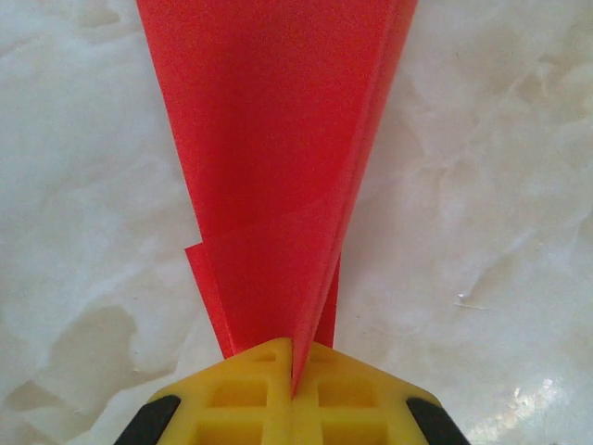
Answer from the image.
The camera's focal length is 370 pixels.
Q: What's the distance to pixel <308, 50> from the camera position?
A: approximately 109 mm
Q: What's the distance to pixel <43, 101> from the camera position?
A: approximately 114 mm
Q: What's the distance to pixel <202, 375> from the camera position?
A: approximately 71 mm
Q: What's the distance to pixel <551, 425> from the camera position?
A: approximately 94 mm
Q: What's the distance to pixel <373, 88> from the camera position?
A: approximately 109 mm
Q: What's the distance to pixel <486, 80> from the camera position?
A: approximately 111 mm
